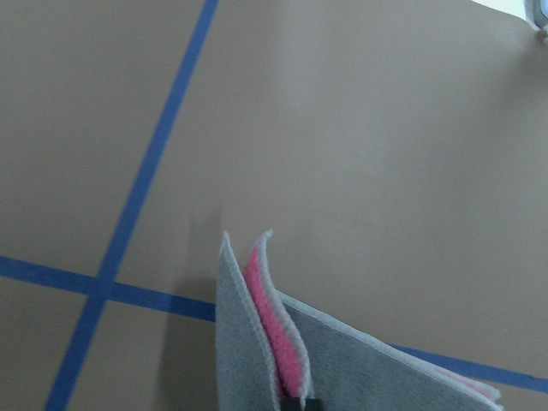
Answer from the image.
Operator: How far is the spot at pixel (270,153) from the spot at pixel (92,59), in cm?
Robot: The distance is about 13.2 centimetres.
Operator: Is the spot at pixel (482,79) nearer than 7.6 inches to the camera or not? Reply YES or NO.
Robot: NO.
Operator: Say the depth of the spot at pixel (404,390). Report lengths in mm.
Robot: It's roughly 226 millimetres from the lens.
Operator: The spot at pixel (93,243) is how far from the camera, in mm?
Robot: It's about 221 millimetres away.
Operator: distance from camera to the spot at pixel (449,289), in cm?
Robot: 29.0 centimetres from the camera.
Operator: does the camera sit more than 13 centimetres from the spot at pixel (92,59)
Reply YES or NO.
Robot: YES.
